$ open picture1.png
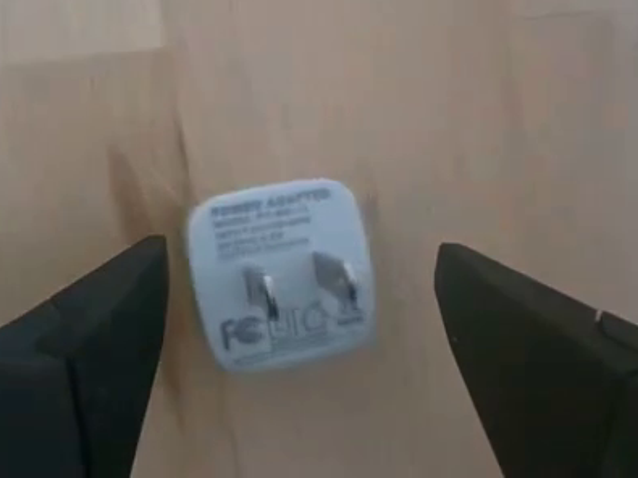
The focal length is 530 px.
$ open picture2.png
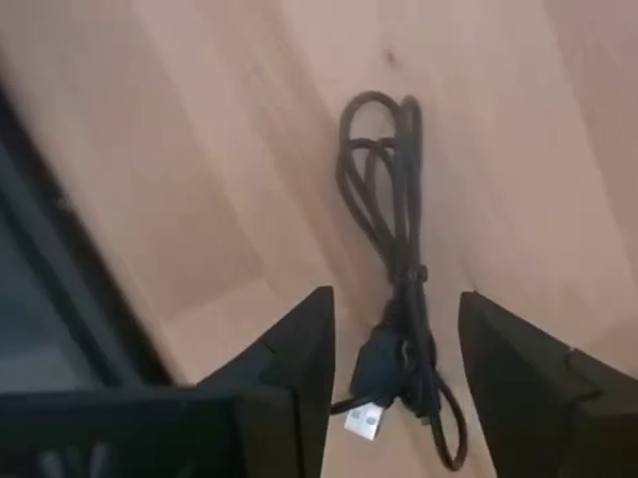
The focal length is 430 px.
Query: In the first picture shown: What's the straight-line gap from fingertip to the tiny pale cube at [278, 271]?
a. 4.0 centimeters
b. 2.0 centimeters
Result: b
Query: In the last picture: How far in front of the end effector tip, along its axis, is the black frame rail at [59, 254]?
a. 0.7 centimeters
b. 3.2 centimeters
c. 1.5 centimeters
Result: b
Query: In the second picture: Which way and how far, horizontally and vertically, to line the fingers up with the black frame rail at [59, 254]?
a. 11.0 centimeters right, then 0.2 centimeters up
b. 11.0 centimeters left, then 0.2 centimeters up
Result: b
